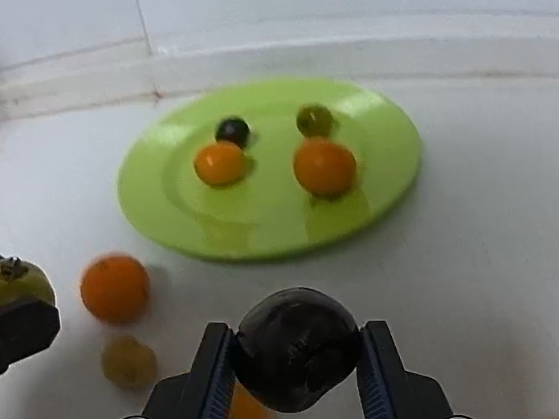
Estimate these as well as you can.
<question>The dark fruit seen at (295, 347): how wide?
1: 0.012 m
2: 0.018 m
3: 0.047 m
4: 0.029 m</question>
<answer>4</answer>
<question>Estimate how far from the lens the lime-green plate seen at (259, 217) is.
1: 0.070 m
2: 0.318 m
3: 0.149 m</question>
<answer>2</answer>
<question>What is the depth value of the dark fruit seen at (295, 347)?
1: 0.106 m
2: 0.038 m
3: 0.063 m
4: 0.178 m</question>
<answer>1</answer>
